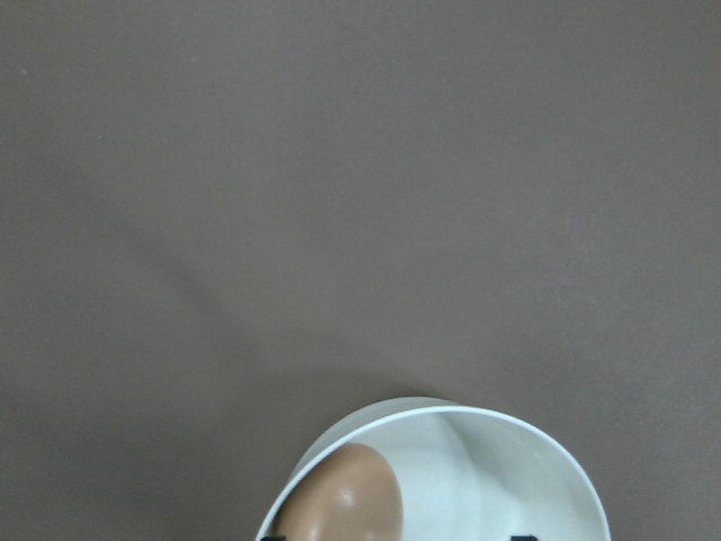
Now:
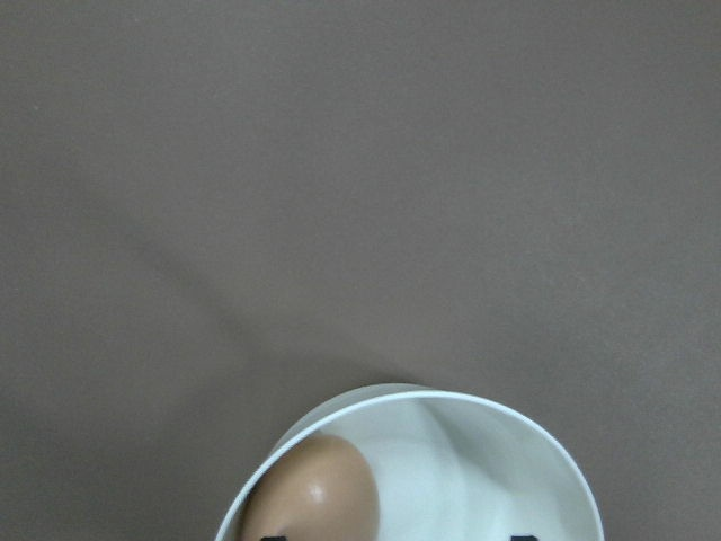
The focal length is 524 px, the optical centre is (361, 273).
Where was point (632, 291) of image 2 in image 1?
[642, 314]
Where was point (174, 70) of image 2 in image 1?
[222, 105]
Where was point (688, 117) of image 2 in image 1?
[698, 153]
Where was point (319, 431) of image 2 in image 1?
[349, 441]
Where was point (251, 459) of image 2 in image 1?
[284, 464]
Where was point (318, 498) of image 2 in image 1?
[348, 502]
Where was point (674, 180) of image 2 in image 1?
[683, 211]
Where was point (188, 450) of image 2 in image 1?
[226, 454]
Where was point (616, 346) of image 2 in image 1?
[626, 366]
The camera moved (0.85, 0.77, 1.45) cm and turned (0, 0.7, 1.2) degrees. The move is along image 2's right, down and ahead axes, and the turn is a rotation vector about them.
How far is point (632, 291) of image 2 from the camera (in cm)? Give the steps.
In image 1: (642, 314)
Lens distortion: small
With the camera's turn undone = (642, 314) rotated by (0, -0.7, -1.2) degrees = (635, 308)
Disparity in y = 308 - 291 = 17 px
Pixels from centre = 308 - 273 = 35 px
Depth = (focal length * move down - pixels from centre * move ahead) / disparity = (524 * 0.77 - 35 * 1.45) / 17 = (403.48 - 50.75) / 17 = 352.73 / 17 = 20.7 cm
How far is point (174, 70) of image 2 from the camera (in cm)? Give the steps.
In image 1: (222, 105)
Lens distortion: small
With the camera's turn undone = (222, 105) rotated by (0, -0.7, -1.2) degrees = (212, 107)
Disparity in x = 212 - 174 = 38 px
Pixels from centre = 212 - 361 = -149 px
Depth = (focal length * move right - pixels from centre * move ahead) / disparity = (524 * 0.85 - (-149) * 1.45) / 38 = (445.4 - (-216.05)) / 38 = 661.45 / 38 = 17.4 cm
